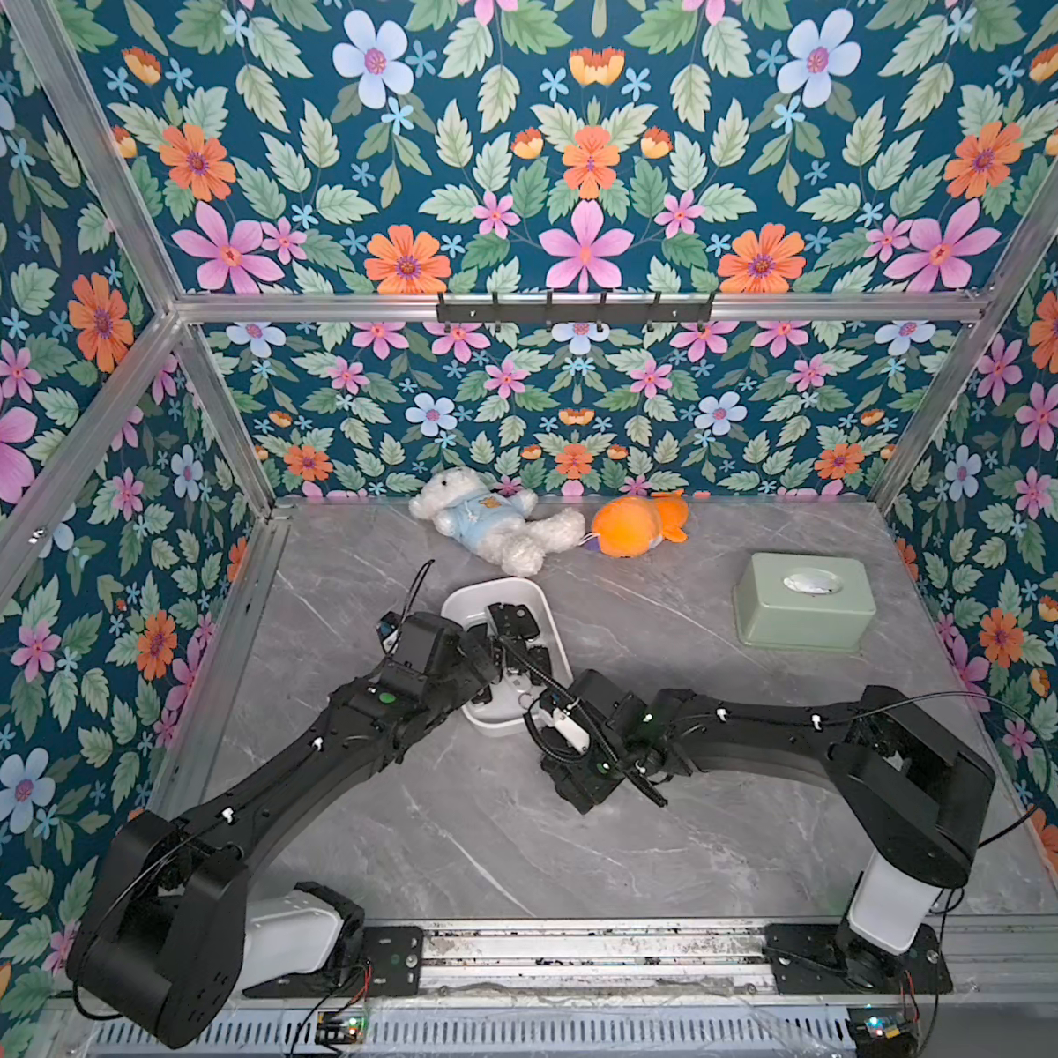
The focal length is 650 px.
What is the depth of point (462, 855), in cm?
83.3
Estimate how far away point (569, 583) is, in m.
1.115
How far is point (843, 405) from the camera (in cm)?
109.8
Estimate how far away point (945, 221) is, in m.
0.872
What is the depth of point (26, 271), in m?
0.707
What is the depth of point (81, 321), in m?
0.792
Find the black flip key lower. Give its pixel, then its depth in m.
(511, 623), 1.014 m
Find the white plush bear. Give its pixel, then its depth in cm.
(504, 531), 105.3 cm
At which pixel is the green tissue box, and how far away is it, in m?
(823, 603), 0.971 m
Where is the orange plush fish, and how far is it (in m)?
(624, 526), 1.091 m
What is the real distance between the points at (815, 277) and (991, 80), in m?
0.266
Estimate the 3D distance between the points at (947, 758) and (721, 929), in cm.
42.7
